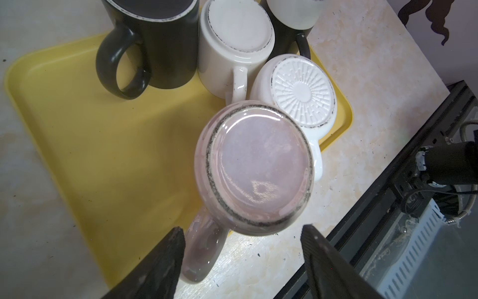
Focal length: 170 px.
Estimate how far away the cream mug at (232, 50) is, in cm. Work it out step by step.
Actual size ≈ 7.8 cm
Opposite edges: (198, 50), (270, 52)
Apparent size = √((270 − 198)² + (52 − 50)²) = 72 px
Distance = focal length × actual size / apparent size = 170 × 7.8 / 72 = 18.4 cm
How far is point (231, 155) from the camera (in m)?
0.104
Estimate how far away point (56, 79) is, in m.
0.186
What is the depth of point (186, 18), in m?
0.144
